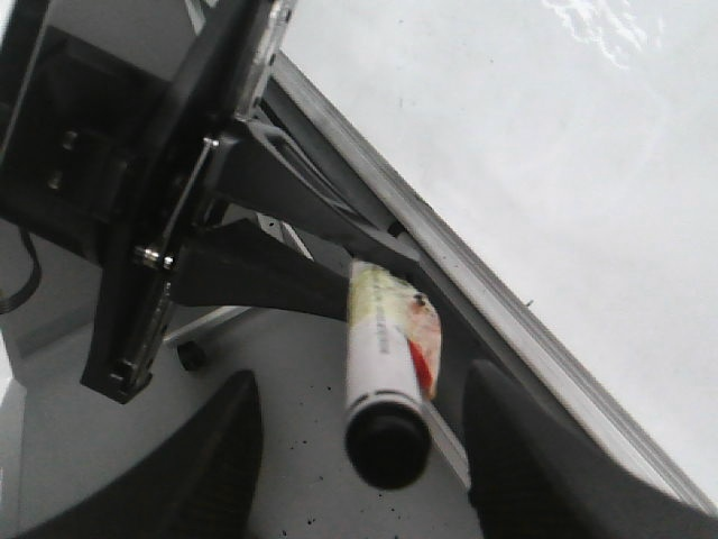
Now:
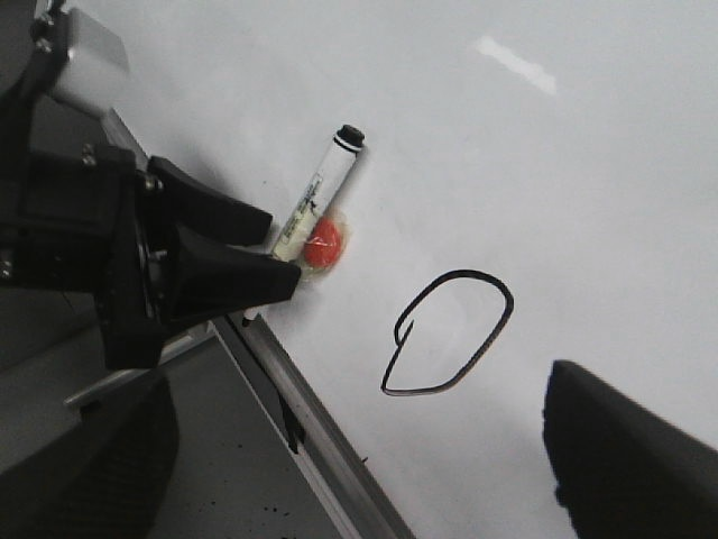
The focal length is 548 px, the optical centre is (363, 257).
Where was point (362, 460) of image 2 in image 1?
[526, 305]
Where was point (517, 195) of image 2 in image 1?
out of view
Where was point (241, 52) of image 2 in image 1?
out of view
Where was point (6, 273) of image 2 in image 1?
moved
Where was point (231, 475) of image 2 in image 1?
[321, 416]
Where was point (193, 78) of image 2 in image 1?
out of view
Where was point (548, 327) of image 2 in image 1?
out of view
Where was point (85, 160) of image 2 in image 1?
moved
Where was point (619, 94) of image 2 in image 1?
out of view
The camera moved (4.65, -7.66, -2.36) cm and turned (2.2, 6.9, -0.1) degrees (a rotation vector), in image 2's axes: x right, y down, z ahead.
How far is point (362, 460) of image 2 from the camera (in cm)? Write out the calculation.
Same point in image 1: (526, 305)
Lens distortion: small
Without the rotation = (526, 305) rotated by (-2.2, -6.9, 0.1) degrees = (457, 325)
Disparity in y = 325 - 460 = -135 px
Pixels from centre = 325 - 257 = 68 px
Depth = (focal length × move down - pixels from centre × move ahead) / disparity = (548 × (-7.66) - 68 × (-2.36)) / (-135) = (-4197.68 - (-160.48)) / (-135) = -4037.2 / (-135) = 29.9 cm
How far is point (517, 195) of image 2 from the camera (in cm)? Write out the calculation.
Same point in image 1: out of view, so can't triangulate
Depth ≈ 23.5 cm
